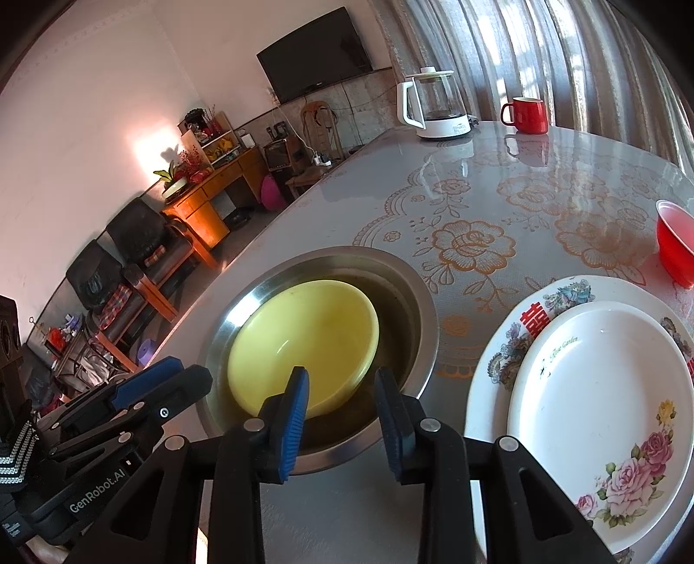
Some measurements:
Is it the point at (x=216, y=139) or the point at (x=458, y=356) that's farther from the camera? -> the point at (x=216, y=139)
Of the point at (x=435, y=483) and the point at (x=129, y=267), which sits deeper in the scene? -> the point at (x=129, y=267)
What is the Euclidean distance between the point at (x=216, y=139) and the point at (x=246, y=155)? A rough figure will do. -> 51 centimeters
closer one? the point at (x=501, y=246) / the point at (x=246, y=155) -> the point at (x=501, y=246)
